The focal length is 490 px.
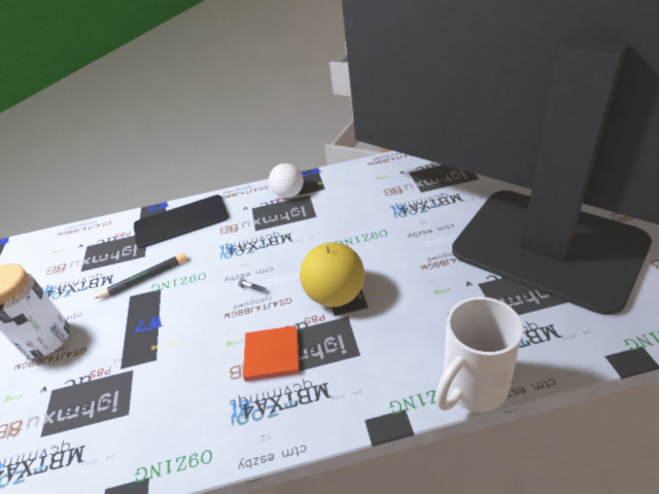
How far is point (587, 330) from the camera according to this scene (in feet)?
1.850

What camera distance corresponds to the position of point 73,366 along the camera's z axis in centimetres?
61.8

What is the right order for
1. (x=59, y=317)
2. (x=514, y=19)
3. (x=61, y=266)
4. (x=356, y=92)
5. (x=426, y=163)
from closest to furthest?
(x=514, y=19) → (x=59, y=317) → (x=356, y=92) → (x=61, y=266) → (x=426, y=163)

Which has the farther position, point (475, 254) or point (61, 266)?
point (61, 266)

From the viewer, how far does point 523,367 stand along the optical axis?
0.539 m

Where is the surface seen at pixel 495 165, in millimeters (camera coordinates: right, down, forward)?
(216, -106, 636)

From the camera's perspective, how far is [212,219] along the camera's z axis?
2.603 feet

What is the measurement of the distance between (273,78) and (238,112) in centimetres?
38.5

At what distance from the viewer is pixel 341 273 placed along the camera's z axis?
588mm

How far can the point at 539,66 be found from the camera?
20.76 inches

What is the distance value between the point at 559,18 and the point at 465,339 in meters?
0.340

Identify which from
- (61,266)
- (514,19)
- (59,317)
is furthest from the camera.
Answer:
(61,266)

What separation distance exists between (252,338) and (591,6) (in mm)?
503

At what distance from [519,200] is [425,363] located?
319mm

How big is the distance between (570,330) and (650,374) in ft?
0.282

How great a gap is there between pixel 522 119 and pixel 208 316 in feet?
1.520

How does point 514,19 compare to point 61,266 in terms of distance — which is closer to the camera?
point 514,19

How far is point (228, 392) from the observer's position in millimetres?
563

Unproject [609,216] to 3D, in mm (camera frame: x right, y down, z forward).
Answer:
(398, -43, 697)

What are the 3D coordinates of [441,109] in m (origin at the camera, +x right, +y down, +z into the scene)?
(0.145, -0.178, 0.636)

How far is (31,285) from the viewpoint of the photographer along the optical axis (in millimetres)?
591

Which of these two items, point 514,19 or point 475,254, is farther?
point 475,254

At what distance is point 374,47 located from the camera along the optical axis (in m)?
0.641
